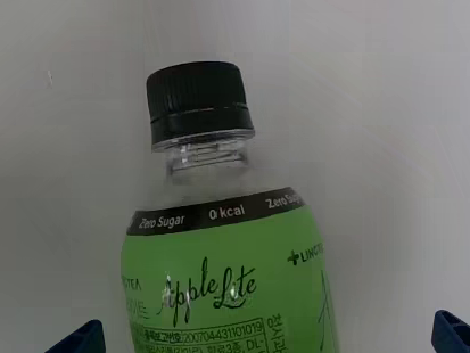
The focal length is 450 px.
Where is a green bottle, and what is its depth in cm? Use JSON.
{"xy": [244, 335], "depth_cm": 11.4}
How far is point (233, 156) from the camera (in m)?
0.135
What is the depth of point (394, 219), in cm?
19.4
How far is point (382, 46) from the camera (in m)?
0.191
